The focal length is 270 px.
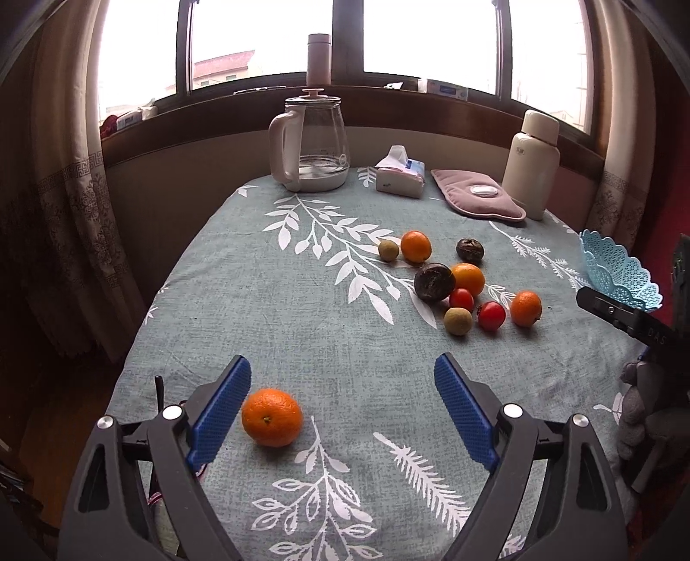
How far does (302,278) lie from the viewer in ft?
0.95

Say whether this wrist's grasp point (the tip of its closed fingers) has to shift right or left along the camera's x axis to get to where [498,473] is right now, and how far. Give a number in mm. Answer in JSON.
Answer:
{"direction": "right", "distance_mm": 39}

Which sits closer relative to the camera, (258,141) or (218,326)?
(218,326)

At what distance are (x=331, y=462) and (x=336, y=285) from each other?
0.18 meters

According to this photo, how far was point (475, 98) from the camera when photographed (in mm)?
623

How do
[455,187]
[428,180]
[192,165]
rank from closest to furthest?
[455,187], [428,180], [192,165]

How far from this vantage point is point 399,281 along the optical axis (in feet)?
0.96

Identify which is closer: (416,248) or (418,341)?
(418,341)

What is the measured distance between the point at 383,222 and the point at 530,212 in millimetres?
370

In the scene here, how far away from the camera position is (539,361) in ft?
0.65

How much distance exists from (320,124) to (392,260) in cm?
31.5

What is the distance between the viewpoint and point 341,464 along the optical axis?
0.14m

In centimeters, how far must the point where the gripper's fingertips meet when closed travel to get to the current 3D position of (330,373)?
7.6

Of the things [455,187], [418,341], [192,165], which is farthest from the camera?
[192,165]

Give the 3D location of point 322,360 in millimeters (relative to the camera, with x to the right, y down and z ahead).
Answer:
(-16, 61, 206)

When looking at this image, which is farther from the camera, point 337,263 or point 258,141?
point 258,141

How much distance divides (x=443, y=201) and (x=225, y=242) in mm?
408

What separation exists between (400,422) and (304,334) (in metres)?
0.11

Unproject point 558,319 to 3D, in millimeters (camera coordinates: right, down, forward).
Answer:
(266, 42, 243)

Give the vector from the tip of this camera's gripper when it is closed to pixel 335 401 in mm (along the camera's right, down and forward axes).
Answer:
(-5, 50, 49)

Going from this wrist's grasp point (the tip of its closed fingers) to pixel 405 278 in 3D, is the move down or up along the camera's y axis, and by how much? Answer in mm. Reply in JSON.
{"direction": "up", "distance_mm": 42}

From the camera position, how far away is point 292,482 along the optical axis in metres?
0.13

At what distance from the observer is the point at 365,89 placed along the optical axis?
1.770ft

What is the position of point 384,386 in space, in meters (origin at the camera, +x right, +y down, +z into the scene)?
(0.032, 0.077, 0.191)

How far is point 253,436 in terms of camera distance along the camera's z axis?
0.14m

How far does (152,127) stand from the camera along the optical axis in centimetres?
52.9

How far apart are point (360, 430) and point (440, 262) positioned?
0.780ft
